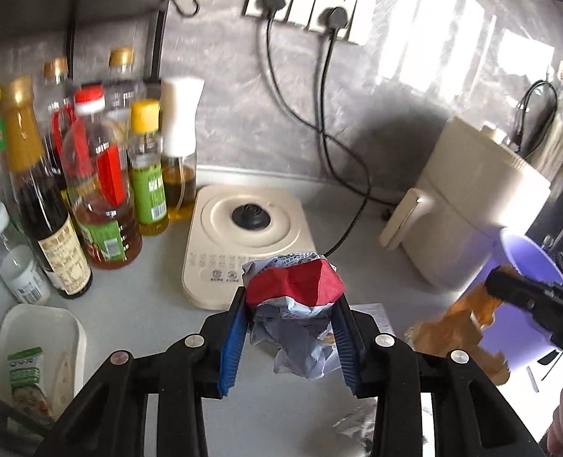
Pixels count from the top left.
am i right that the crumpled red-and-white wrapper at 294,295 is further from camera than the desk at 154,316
No

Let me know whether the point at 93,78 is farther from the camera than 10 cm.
Yes

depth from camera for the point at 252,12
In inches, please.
9.9 in or so.

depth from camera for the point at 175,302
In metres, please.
It's about 0.272 m away.

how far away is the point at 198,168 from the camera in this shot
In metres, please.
Approximately 0.407 m.

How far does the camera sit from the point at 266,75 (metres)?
The camera is 0.324 m from the point at 266,75.

